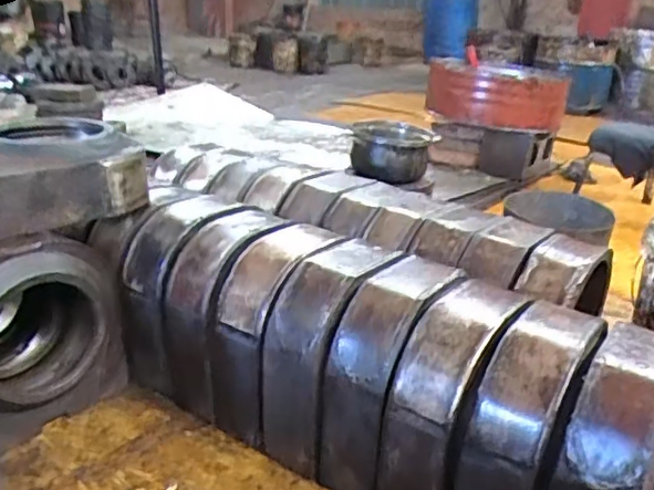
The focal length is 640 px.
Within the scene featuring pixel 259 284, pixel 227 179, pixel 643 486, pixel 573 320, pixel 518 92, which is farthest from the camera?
pixel 518 92

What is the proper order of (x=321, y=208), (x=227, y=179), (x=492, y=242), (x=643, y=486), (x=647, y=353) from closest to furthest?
(x=643, y=486), (x=647, y=353), (x=492, y=242), (x=321, y=208), (x=227, y=179)

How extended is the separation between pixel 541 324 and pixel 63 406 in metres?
0.777

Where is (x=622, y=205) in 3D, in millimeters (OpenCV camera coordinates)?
(1089, -147, 2289)

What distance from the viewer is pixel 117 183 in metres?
1.040

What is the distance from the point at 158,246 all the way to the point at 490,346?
1.831ft

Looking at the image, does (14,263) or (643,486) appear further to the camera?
(14,263)

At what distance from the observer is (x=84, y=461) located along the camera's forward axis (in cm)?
93.8

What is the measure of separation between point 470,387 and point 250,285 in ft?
1.151

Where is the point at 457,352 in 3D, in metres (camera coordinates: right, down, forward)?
(0.156, 0.128, 0.744)

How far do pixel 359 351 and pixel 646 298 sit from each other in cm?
55.5

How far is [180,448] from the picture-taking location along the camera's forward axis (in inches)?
38.41

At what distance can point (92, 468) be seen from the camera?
92.9cm

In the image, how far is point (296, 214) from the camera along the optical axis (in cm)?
121.5

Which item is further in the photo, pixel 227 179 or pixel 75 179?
pixel 227 179

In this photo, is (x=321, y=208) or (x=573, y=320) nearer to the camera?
(x=573, y=320)

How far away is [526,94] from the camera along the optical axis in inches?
93.93

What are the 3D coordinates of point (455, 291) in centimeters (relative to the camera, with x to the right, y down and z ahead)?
(17.5, 6.3, 85.3)

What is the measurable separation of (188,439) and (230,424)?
6.9 centimetres

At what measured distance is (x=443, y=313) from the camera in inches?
31.31

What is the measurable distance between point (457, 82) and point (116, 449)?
6.687 ft

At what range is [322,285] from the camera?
2.870 feet

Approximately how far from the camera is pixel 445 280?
87.9 centimetres
